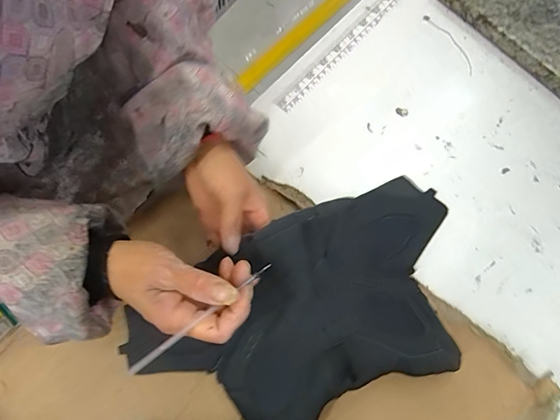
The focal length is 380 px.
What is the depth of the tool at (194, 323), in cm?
27.5
